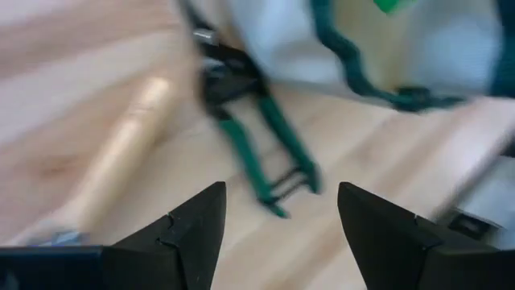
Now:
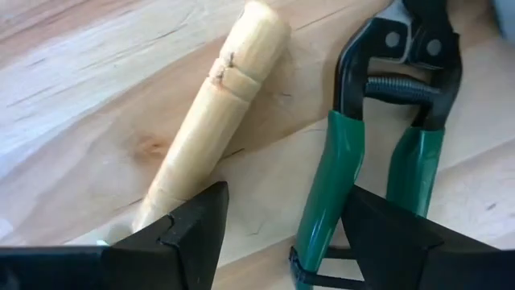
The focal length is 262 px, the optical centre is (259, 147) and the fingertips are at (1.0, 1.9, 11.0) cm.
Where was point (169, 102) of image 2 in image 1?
[74, 132]
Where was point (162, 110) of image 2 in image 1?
[68, 139]
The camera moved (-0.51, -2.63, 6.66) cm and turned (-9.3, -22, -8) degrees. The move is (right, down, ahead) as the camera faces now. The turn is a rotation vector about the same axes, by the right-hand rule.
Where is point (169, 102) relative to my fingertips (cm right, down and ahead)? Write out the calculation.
Same point in image 1: (74, 132)
Lens distortion: small, but there's too little parallax to triangulate reliably
Depth ~ 9.3 cm
Right of the camera = (x - centre x) * depth / focal length = (169 - 259) * 9.3 / 262 = -3.2 cm
Down from the camera = (y - centre y) * depth / focal length = (102 - 147) * 9.3 / 262 = -1.6 cm
Offset = (right, down, depth) - fingertips = (-3.2, -1.6, 9.3) - (1.0, 1.9, 11.0) = (-4.2, -3.5, -1.7) cm
Between the fingers? no
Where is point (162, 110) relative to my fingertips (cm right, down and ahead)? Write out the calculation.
Same point in image 1: (68, 139)
Lens distortion: small, but there's too little parallax to triangulate reliably
Depth ~ 9.4 cm
Right of the camera = (x - centre x) * depth / focal length = (162 - 259) * 9.4 / 262 = -3.5 cm
Down from the camera = (y - centre y) * depth / focal length = (110 - 147) * 9.4 / 262 = -1.3 cm
Offset = (right, down, depth) - fingertips = (-3.5, -1.3, 9.4) - (1.0, 1.9, 11.0) = (-4.5, -3.2, -1.6) cm
Between the fingers? no
